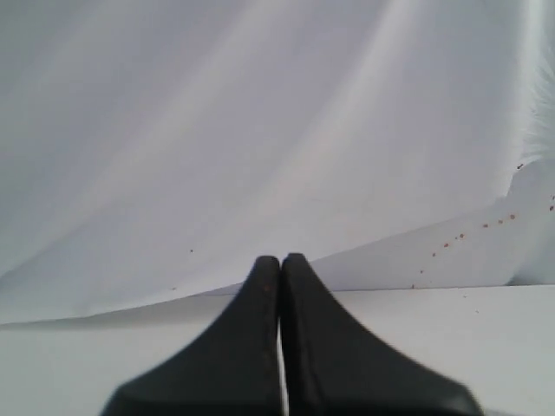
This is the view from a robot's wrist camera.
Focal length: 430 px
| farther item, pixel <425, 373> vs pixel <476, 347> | pixel <476, 347> |
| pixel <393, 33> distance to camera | 57.4 centimeters |
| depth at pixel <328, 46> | 57.6 centimeters |
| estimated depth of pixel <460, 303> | 67.6 centimeters |
